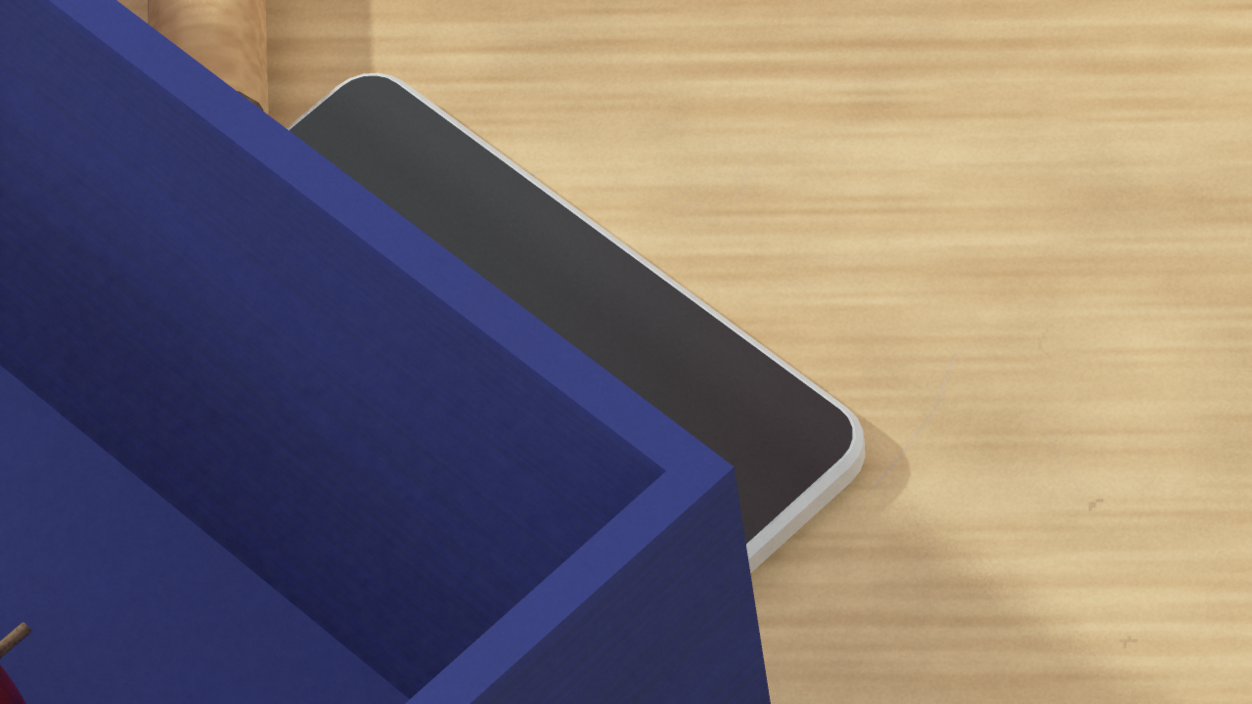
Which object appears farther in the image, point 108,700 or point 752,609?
point 108,700

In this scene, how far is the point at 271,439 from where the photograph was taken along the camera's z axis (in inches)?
39.72

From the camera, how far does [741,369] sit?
108.1 cm

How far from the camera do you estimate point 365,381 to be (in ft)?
3.116

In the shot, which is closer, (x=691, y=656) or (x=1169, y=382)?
(x=691, y=656)

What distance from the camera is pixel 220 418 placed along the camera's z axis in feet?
3.356

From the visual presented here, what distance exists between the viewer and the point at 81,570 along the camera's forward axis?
42.33 inches

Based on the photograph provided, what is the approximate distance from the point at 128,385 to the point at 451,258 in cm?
16.8

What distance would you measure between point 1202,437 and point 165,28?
0.765ft

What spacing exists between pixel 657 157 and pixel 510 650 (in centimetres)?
28.6

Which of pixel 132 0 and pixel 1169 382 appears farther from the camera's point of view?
pixel 132 0

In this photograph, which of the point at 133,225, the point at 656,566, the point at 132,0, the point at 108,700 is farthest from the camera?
the point at 132,0

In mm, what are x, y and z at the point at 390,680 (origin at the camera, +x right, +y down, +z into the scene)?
(-46, 64, 1050)

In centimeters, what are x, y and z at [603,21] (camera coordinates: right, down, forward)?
(-0.5, -7.0, 114.8)

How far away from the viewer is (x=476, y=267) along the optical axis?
1103 millimetres

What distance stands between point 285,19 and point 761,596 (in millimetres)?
184

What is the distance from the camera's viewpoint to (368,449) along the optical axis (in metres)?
0.972

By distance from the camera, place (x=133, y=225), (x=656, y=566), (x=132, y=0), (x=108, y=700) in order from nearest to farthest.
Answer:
1. (x=656, y=566)
2. (x=133, y=225)
3. (x=108, y=700)
4. (x=132, y=0)

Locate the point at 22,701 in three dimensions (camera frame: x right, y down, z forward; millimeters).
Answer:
(-112, 65, 1011)

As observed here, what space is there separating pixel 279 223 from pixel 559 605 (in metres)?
0.107

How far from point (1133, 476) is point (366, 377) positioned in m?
0.188

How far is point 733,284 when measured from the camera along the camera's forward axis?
1.104m

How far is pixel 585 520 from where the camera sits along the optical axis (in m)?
0.913
